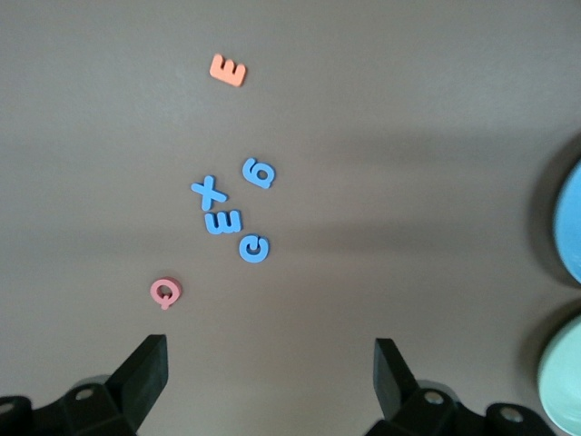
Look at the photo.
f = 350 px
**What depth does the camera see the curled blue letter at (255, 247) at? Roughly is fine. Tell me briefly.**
About 15 in from the camera.

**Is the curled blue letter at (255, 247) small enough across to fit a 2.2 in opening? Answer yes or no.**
yes

